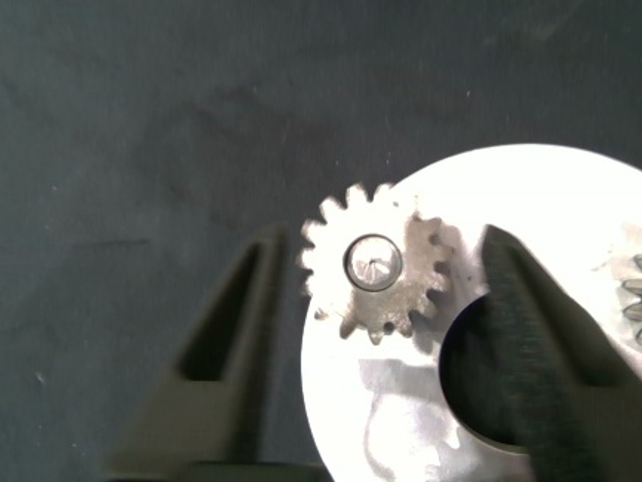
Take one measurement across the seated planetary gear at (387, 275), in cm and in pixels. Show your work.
Physical size ≈ 3.6 cm
Edge pixels: (320, 222), (434, 313)
Size in pixels = √((434 − 320)² + (313 − 222)²) = 146 px
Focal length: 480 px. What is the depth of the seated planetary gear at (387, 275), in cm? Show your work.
Depth = focal length × physical size / size in pixels = 480 × 3.6 / 146 = 11.8 cm
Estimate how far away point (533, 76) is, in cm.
15.2
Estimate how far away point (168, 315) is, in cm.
16.5
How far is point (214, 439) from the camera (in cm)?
6.9
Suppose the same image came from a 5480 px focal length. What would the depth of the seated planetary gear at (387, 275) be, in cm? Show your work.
Depth = focal length × physical size / size in pixels = 5480 × 3.6 / 146 = 135.1 cm
